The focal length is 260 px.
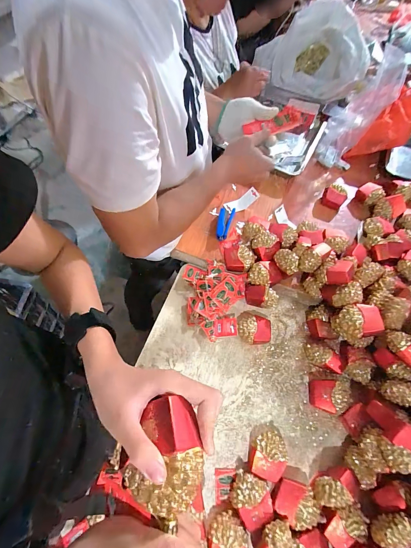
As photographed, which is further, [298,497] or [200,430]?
[298,497]

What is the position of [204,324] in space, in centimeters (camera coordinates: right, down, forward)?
(-0.3, 13.0, 65.4)

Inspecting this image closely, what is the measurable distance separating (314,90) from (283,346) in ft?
3.63

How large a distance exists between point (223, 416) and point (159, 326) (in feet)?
0.84

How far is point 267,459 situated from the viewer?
510 mm

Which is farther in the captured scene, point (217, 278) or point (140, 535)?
point (217, 278)

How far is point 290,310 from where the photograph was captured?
700 mm

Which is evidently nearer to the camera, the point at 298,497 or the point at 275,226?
the point at 298,497

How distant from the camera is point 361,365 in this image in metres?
0.60

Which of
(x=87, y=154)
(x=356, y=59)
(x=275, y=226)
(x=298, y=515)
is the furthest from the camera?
(x=356, y=59)

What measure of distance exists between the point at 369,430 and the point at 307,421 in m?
0.12

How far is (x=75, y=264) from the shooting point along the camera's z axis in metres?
0.34

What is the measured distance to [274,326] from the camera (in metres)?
0.68

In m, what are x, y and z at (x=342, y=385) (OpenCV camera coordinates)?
(0.308, 0.254, 0.594)

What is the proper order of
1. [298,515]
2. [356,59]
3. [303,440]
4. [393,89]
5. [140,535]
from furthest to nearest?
[356,59] → [393,89] → [303,440] → [298,515] → [140,535]

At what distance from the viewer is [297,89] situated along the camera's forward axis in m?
1.15

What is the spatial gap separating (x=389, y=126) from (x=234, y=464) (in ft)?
3.78

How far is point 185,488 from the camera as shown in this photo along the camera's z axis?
7.42 inches

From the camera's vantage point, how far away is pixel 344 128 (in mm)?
964

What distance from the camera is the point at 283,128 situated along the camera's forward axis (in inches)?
23.09

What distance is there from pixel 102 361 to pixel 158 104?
0.33m

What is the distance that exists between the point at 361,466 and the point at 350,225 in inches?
25.76

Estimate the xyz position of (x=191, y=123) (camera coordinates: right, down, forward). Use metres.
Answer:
(-0.023, -0.241, 0.433)
